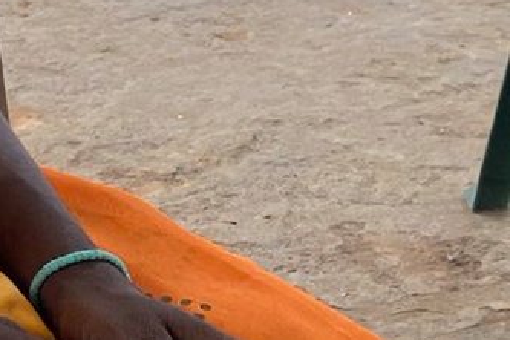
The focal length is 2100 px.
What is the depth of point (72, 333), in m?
1.182
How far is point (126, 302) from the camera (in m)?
1.175
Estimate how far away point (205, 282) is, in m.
1.240
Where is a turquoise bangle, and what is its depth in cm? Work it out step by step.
Pixel: (71, 262)
Edge pixels: (29, 285), (115, 255)
Size in pixels = sqrt((115 - 29)^2 + (285 - 255)^2) = 91 px
Physical size: about 5.3 cm
Depth = focal length * physical size / size in pixels = 2100 * 5.3 / 91 = 122.3 cm
